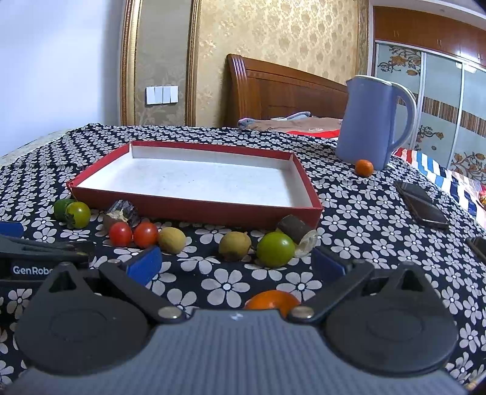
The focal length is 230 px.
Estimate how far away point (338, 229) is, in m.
0.262
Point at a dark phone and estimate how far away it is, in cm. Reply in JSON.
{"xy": [415, 198], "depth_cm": 33.9}
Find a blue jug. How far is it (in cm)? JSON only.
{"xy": [367, 133], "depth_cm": 47.6}
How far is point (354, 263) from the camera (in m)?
0.083
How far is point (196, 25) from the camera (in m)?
0.948
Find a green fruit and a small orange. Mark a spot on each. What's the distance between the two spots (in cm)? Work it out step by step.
Green fruit: at (275, 249), depth: about 19.6 cm
Small orange: at (282, 300), depth: about 12.9 cm
Gap across the image: about 1.9 cm
Depth gap = 19.6 - 12.9 = 6.7 cm
Distance = sqrt(gap across the image^2 + depth gap^2) = sqrt(1.9^2 + 6.7^2) = 7.0 cm
